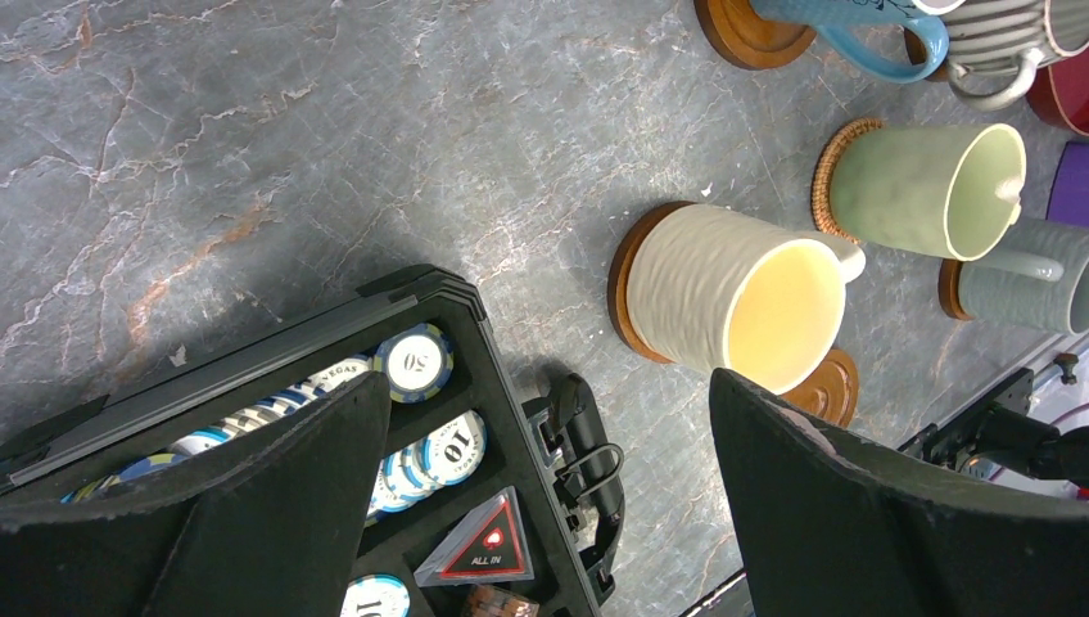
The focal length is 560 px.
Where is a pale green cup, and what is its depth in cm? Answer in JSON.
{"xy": [927, 180], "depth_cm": 34.6}
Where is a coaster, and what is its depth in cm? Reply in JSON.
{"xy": [859, 127], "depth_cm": 41.6}
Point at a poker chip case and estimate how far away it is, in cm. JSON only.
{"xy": [126, 424], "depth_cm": 20.8}
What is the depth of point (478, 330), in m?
0.264
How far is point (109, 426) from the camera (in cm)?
21.0
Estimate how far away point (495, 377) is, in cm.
27.4
